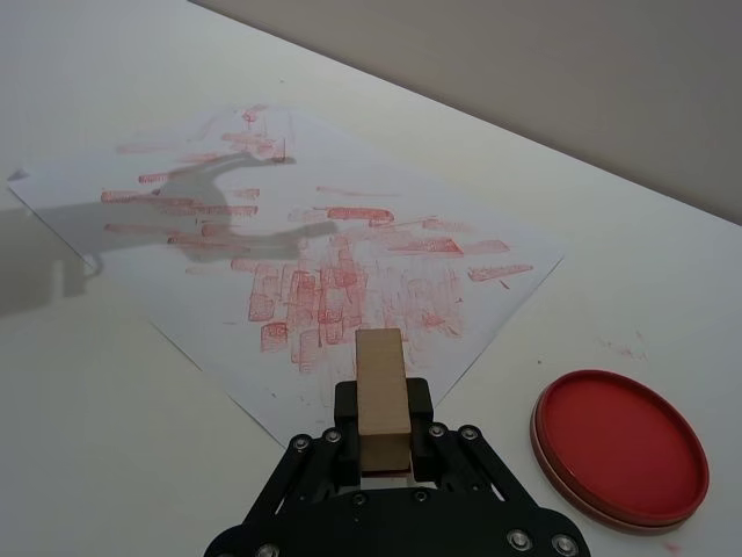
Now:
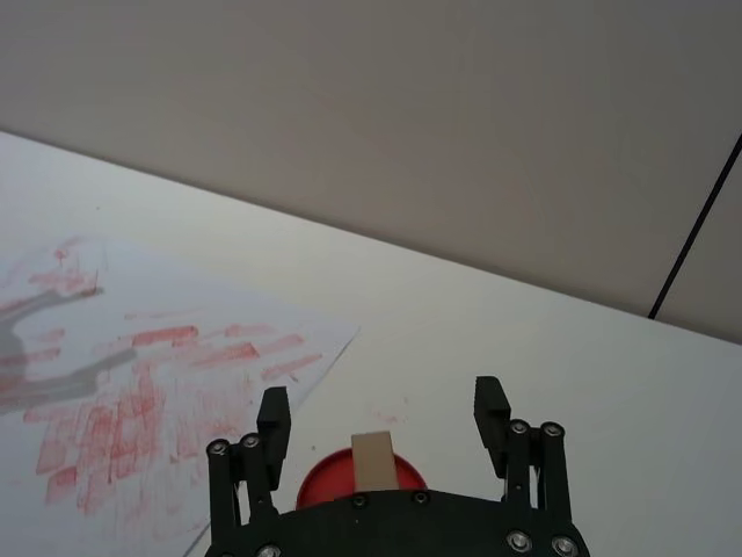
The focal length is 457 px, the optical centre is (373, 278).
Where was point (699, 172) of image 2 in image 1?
out of view
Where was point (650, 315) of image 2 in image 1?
out of view
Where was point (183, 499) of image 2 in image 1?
hidden
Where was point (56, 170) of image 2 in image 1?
[235, 40]
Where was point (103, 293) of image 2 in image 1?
[293, 162]
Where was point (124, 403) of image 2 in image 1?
[326, 272]
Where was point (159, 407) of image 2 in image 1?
[362, 284]
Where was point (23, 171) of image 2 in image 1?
[206, 37]
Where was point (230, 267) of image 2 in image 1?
[420, 159]
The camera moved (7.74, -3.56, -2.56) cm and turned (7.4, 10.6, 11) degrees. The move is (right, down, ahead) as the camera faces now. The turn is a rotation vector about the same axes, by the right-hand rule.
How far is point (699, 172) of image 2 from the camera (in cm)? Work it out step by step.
Same point in image 1: out of view, so can't triangulate
Estimated depth ≈ 33.4 cm
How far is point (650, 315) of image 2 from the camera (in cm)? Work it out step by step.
Same point in image 1: out of view, so can't triangulate
Estimated depth ≈ 39.3 cm
